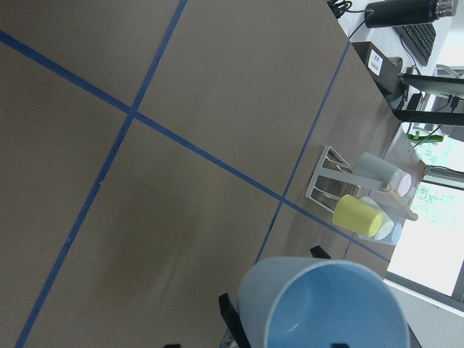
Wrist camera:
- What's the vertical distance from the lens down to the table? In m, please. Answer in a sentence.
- The camera is at 0.430 m.
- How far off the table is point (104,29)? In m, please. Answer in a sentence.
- Its height is 0.000 m.
